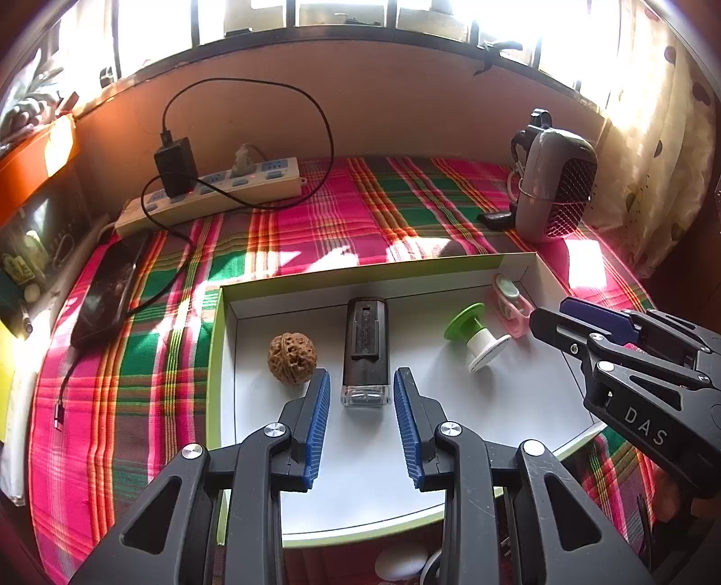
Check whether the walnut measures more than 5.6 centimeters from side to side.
no

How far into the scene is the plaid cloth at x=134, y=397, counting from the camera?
around 14.1 centimeters

